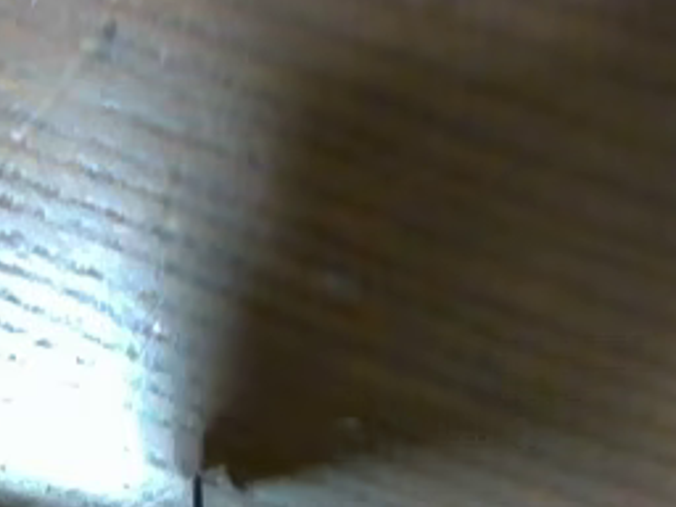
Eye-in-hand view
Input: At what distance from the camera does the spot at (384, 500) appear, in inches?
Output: 4.2
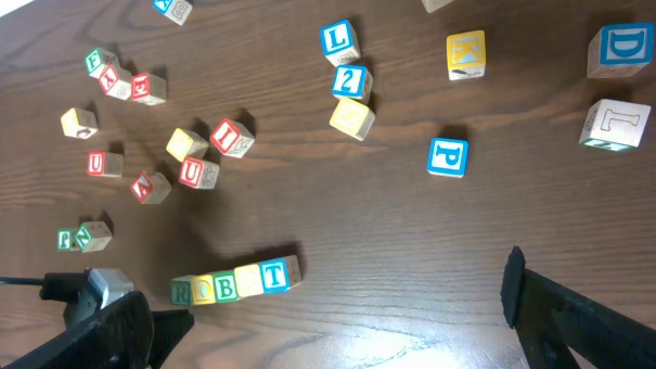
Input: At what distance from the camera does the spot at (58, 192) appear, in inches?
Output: 20.5
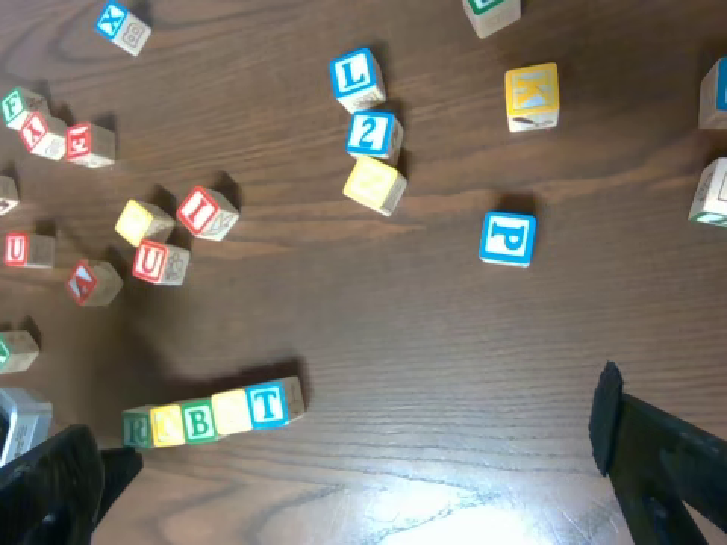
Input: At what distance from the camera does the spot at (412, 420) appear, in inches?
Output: 13.6
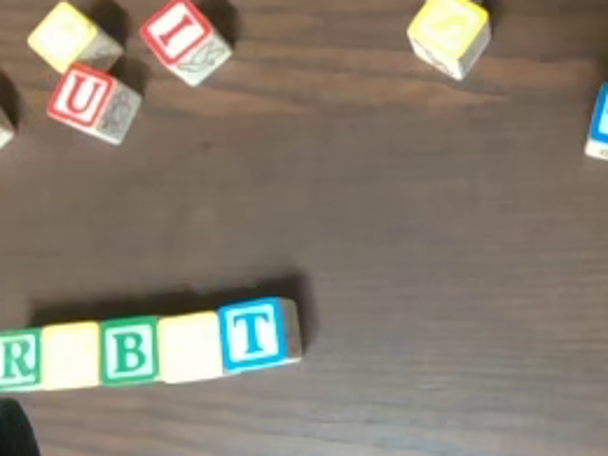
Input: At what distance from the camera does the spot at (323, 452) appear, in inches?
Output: 14.8
